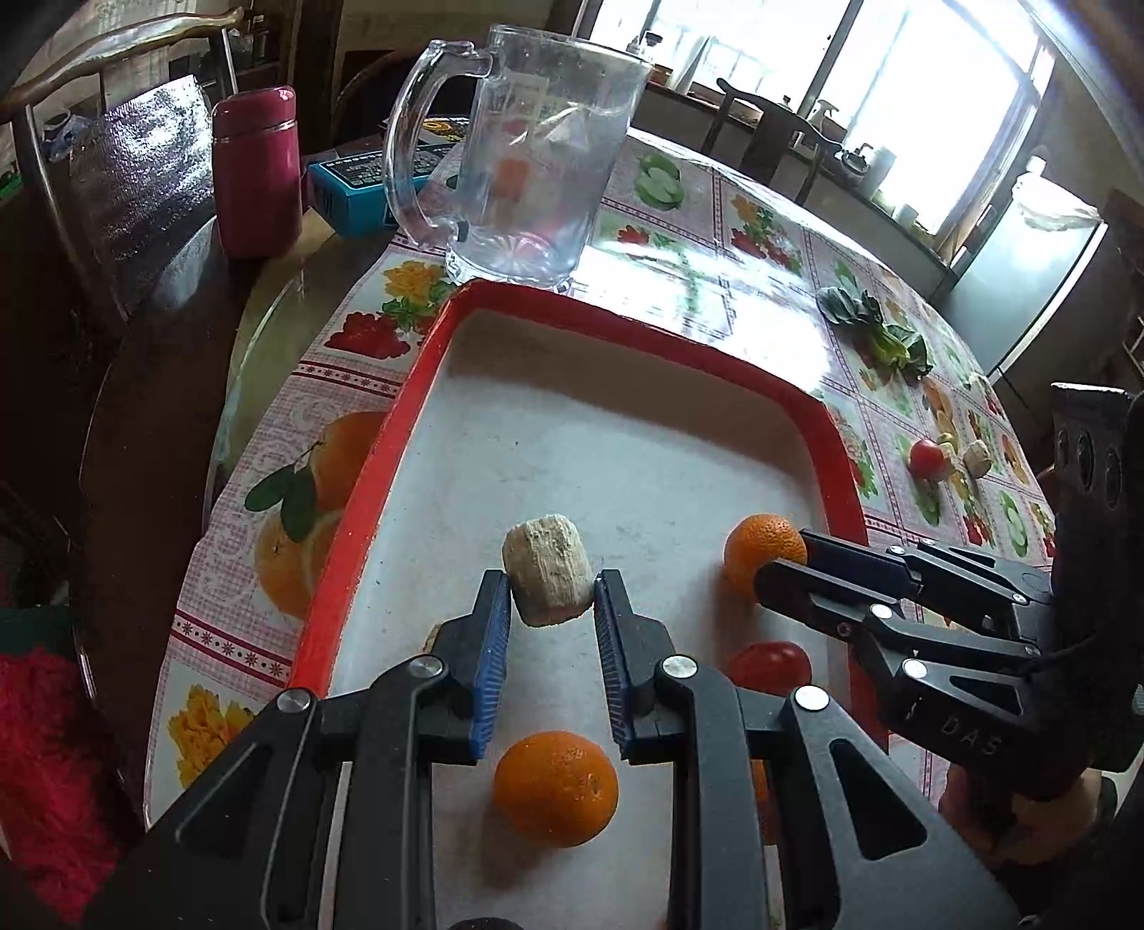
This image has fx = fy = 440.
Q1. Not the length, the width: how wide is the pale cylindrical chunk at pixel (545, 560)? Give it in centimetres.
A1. 2.2 cm.

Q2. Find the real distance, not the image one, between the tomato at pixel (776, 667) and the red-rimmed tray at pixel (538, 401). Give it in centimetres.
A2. 14.4 cm.

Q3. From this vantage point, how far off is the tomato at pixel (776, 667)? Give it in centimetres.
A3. 12.6 cm.

